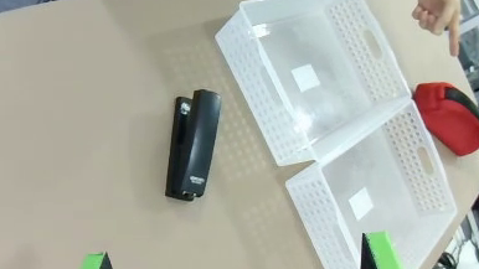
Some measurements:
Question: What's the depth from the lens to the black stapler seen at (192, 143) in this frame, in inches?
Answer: 18.2

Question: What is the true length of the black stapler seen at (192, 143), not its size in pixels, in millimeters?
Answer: 116

